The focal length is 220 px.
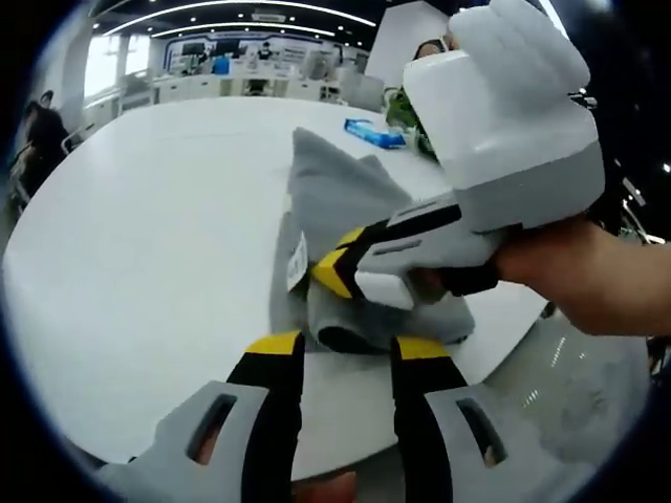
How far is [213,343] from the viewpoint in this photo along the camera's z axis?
0.130 meters

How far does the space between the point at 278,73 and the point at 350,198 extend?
3.090 metres

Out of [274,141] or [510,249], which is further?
[274,141]

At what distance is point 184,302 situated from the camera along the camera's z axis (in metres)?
0.143

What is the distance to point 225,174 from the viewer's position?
0.950 feet

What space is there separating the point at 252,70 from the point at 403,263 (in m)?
3.411

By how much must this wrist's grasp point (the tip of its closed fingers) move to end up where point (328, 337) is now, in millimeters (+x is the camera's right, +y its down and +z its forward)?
(-9, 18, 25)

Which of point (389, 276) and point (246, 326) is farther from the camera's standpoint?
point (246, 326)

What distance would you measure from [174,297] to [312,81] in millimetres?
2824

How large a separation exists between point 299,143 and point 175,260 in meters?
0.238

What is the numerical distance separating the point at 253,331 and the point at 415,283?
0.125 m

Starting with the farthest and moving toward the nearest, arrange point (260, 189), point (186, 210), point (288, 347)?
point (260, 189)
point (186, 210)
point (288, 347)

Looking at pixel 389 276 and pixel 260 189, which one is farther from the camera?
pixel 260 189

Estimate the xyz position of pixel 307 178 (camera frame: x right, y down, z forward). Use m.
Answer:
(-0.052, -0.089, 0.300)

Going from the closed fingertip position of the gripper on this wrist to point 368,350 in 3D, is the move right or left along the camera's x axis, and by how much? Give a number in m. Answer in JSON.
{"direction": "right", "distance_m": 0.021}

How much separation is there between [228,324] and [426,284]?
14.3 centimetres

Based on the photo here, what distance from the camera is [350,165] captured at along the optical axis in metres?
0.311

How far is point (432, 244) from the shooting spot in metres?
0.086

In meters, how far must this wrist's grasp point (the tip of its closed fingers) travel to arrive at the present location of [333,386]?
0.053

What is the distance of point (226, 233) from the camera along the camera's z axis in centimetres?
21.1

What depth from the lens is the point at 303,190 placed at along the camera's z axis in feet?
0.927

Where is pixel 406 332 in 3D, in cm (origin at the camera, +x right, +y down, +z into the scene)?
(5.2, 7.7, 17.3)

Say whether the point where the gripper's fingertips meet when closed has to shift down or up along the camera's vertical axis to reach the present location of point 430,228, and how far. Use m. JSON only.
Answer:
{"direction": "up", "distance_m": 0.058}

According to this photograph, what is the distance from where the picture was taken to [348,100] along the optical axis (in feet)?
6.864

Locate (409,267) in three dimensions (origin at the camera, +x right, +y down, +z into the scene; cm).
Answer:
(2.6, 1.0, 8.8)

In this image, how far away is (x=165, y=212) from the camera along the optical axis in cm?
20.4

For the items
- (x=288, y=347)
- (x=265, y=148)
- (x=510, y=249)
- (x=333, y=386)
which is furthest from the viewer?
(x=265, y=148)
